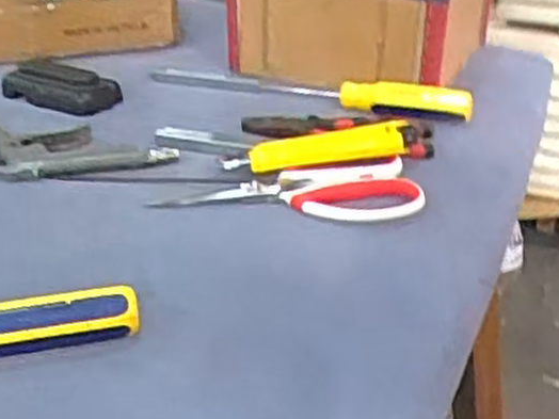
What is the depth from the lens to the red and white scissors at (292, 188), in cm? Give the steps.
Edges: (152, 207), (409, 179)
Real span across the view: about 18.1 cm
Span in the image = sqrt((409 - 152)^2 + (207 - 179)^2) = 259 px
Focal length: about 830 px
Depth = focal length * real span / span in the image = 830 * 18.1 / 259 = 58.0 cm
